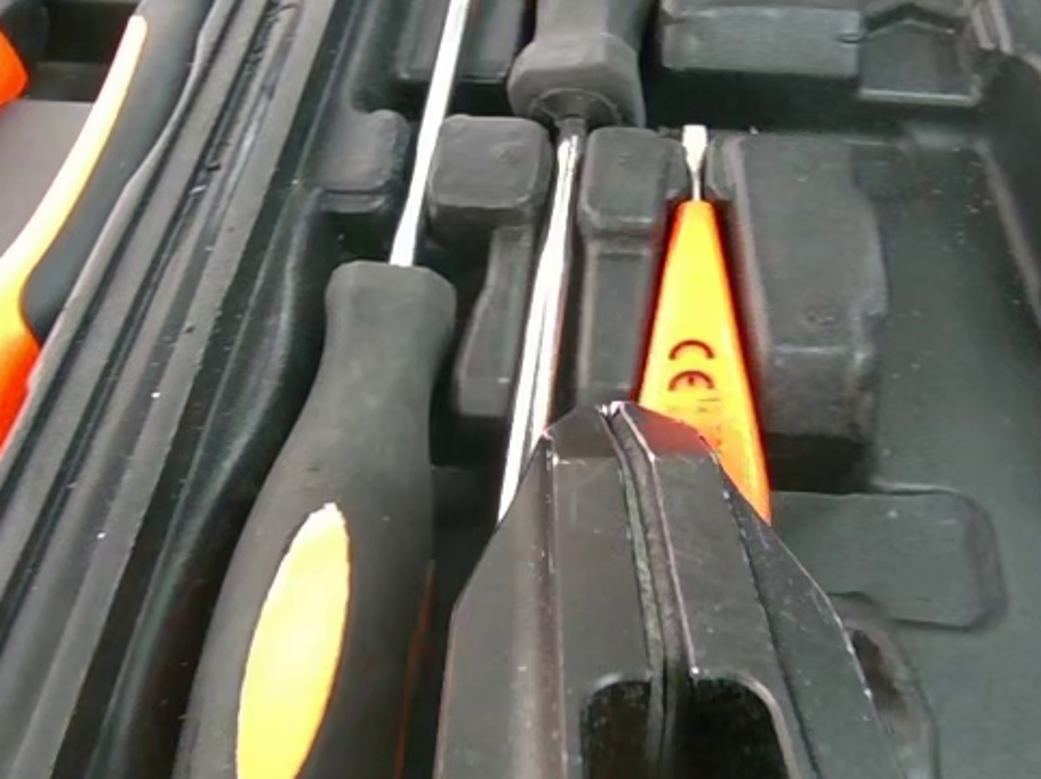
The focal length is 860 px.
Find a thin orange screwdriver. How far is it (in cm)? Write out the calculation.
Location: (687, 335)
Edge pixels: (648, 337), (737, 321)
Size in pixels = sqrt((737 - 648)^2 + (337 - 321)^2) = 90 px
Actual size: about 1.2 cm
Depth = focal length * actual size / size in pixels = 860 * 1.2 / 90 = 11.5 cm
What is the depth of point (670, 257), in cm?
12.0
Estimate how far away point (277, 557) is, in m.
0.092
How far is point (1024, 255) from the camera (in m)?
0.135
